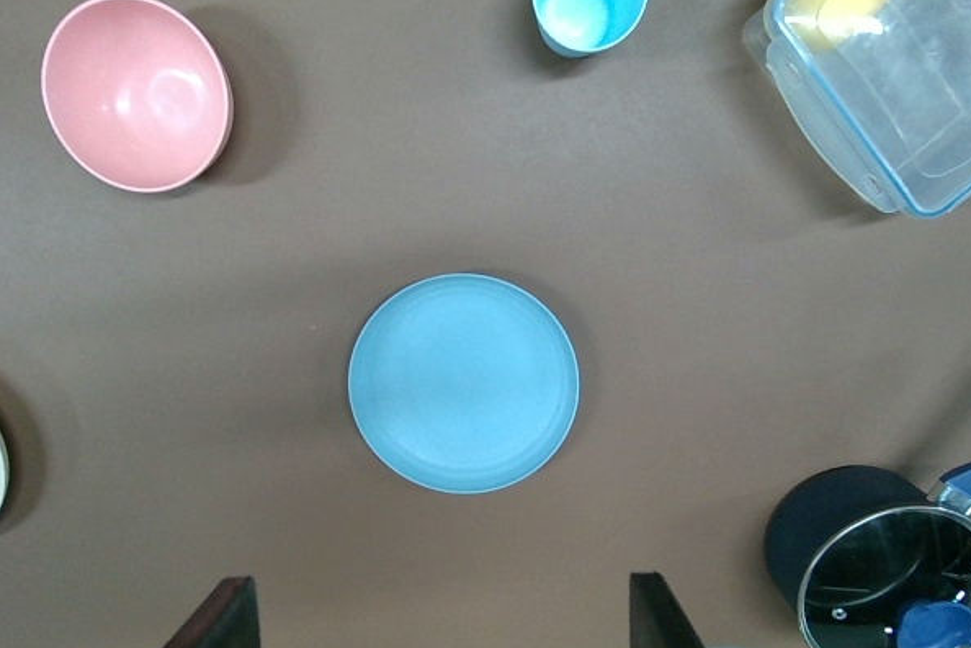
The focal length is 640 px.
Q1. How much reach is still needed along the approach axis to get level with the blue plate at pixel <463, 367>?
A1. 40.1 centimeters

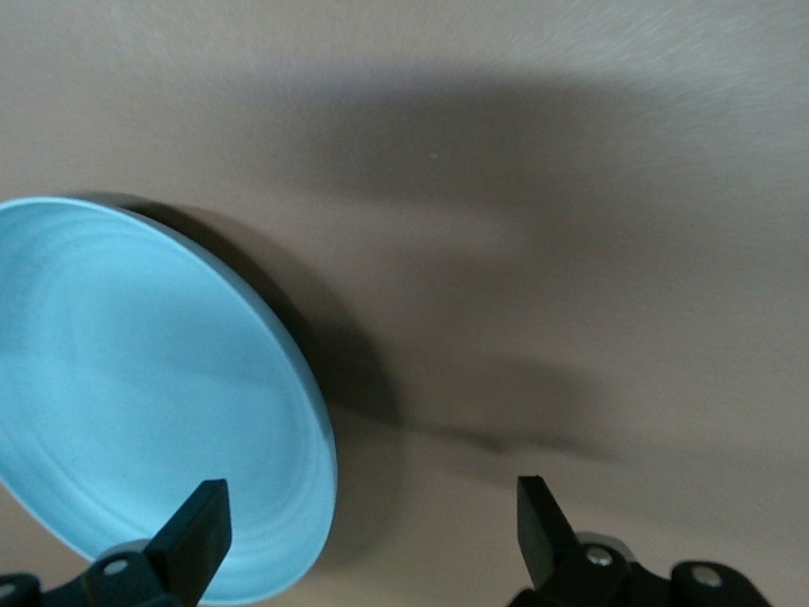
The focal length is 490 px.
Q2. How much reach is still needed along the approach axis to get level with the blue plate at pixel <153, 378>?
A2. 5.9 centimeters

